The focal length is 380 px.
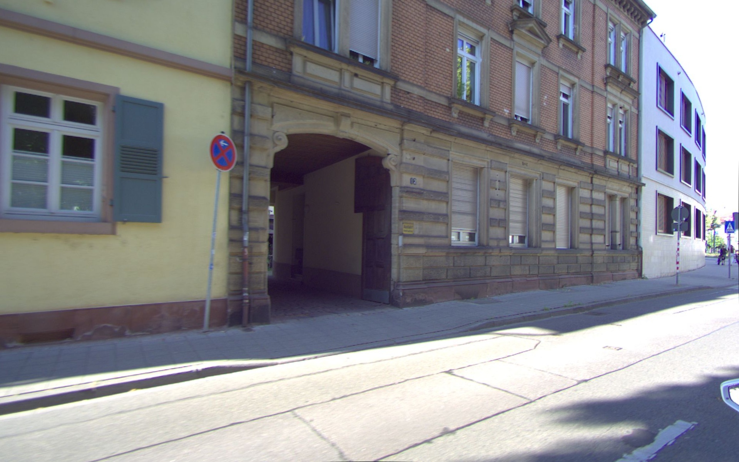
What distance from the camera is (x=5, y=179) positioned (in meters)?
5.27

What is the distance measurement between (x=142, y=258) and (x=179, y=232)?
65 centimetres

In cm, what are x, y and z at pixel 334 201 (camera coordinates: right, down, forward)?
(-117, -95, 1172)

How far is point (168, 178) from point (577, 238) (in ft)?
44.7

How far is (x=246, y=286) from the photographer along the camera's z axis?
6761 millimetres

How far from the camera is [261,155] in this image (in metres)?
6.96

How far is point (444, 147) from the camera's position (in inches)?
389

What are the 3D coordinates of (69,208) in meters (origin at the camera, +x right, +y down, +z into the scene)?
(-4.55, -0.37, 5.69)

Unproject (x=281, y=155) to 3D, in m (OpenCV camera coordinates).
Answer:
(-2.73, -2.27, 11.39)

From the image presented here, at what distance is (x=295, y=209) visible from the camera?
15.3 m

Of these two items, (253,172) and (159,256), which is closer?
(159,256)

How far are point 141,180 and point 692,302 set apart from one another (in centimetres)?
1280

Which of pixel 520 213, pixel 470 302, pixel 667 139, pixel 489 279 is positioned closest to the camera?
pixel 470 302

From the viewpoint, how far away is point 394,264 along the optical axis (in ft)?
29.4

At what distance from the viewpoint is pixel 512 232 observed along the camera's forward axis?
40.2 ft

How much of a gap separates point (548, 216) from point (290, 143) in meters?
8.84

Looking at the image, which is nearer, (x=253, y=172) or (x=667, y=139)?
(x=253, y=172)

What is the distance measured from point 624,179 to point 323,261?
43.9ft

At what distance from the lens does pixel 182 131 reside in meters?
6.26

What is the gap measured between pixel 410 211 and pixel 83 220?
6.25 meters

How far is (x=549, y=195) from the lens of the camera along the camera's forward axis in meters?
13.0

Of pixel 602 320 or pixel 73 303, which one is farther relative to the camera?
pixel 602 320

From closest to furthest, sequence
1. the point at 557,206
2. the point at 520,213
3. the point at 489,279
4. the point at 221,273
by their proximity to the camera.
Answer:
the point at 221,273
the point at 489,279
the point at 520,213
the point at 557,206
